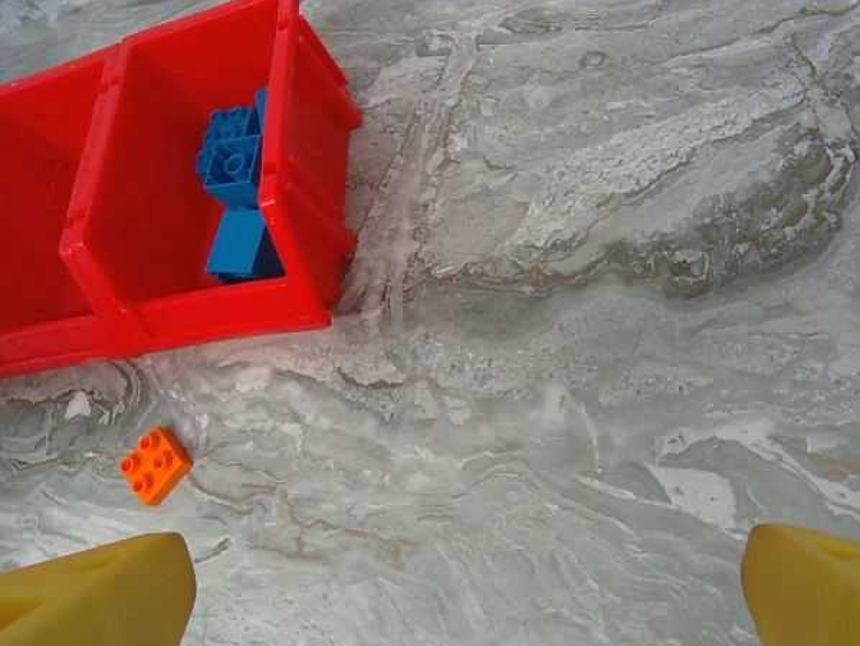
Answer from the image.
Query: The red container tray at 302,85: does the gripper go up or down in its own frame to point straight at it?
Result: up
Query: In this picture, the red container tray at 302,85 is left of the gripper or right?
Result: left
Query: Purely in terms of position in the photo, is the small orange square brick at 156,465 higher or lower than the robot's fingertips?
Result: higher
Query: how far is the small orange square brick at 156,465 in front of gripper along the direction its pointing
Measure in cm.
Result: 17.8
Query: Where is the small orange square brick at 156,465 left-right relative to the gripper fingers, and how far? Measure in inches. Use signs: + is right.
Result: -6.6
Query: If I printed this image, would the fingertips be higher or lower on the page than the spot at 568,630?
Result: higher
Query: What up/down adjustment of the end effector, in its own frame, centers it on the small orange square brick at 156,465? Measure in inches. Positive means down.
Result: 4.6
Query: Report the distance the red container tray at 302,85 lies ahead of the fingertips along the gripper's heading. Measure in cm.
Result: 24.4
